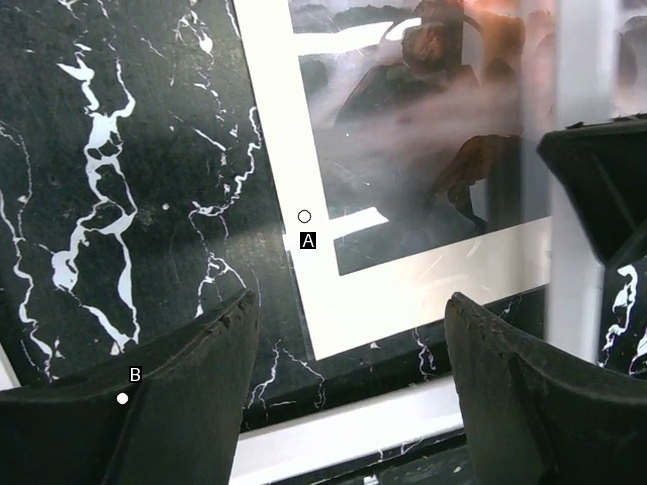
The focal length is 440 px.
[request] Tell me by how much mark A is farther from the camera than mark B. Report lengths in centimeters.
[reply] ~17.8 centimetres
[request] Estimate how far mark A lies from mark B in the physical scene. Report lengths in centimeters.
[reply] ~18.3 centimetres
